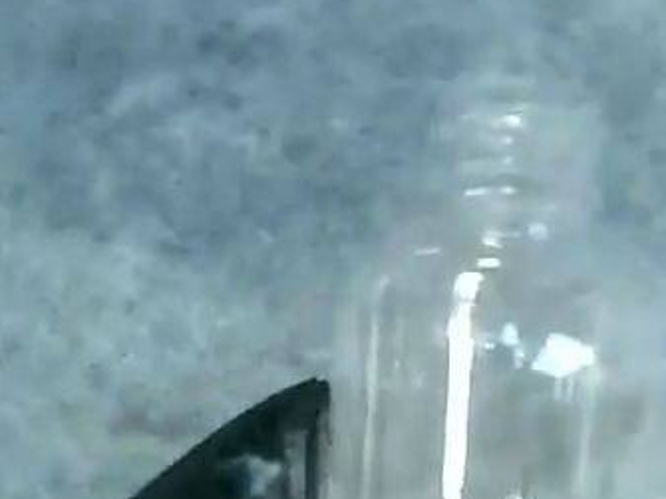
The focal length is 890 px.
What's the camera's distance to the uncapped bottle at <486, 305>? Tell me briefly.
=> Estimated at 5.2 inches.
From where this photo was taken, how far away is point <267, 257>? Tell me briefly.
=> Approximately 5.2 inches.
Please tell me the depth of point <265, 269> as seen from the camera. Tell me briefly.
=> Somewhere near 5.3 inches.
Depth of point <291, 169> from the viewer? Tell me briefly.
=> Roughly 5.0 inches.
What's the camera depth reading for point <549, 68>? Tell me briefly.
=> Approximately 4.6 inches.
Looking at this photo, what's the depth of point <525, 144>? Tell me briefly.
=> Around 4.8 inches.
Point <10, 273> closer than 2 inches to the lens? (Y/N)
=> N
